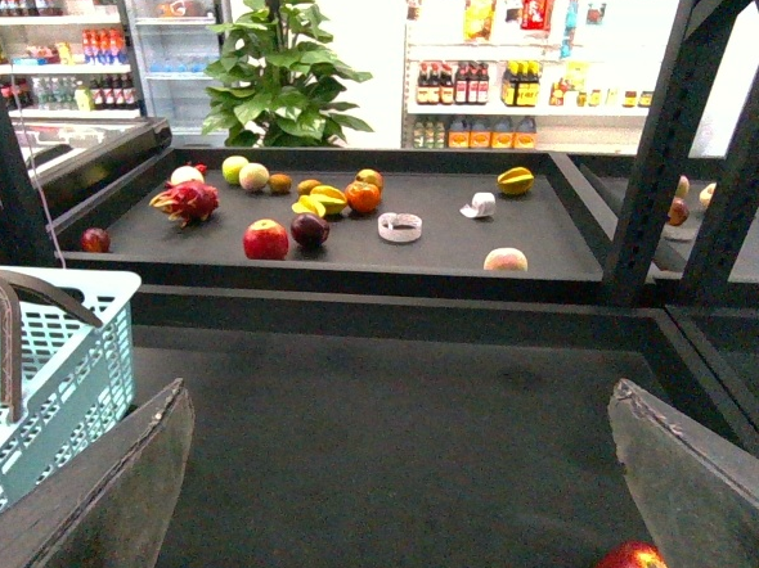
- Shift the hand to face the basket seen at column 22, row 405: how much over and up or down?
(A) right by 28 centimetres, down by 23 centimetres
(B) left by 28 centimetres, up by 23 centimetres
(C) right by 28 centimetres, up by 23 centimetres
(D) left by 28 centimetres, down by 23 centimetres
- D
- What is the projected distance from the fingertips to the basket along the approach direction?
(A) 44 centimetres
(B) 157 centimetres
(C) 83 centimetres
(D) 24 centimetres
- D
